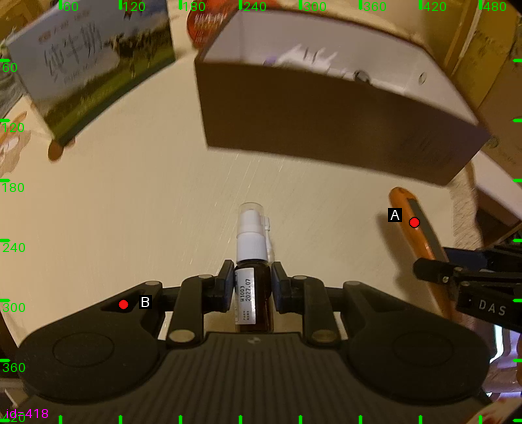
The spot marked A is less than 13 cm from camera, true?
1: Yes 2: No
2
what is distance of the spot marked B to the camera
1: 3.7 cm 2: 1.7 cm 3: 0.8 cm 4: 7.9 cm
4
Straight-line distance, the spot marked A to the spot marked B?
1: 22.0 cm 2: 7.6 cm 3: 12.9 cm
1
